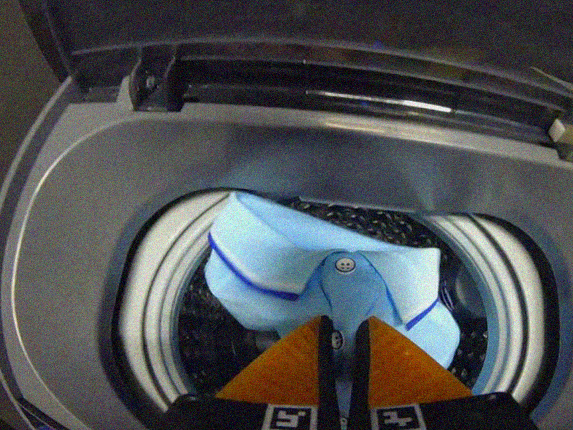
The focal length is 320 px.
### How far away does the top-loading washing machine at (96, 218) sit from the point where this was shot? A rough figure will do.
About 7 in.

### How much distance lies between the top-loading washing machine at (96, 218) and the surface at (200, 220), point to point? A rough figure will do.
About 3 in.

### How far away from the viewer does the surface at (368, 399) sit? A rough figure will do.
About 3 in.

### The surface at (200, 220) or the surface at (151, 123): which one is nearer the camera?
The surface at (151, 123).

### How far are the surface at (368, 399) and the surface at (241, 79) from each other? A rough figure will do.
About 7 in.

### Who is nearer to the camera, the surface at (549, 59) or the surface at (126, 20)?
The surface at (549, 59).

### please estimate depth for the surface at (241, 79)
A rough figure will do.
About 6 in.

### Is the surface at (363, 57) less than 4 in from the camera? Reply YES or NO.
NO.

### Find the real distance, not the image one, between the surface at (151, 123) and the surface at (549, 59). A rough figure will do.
About 8 in.

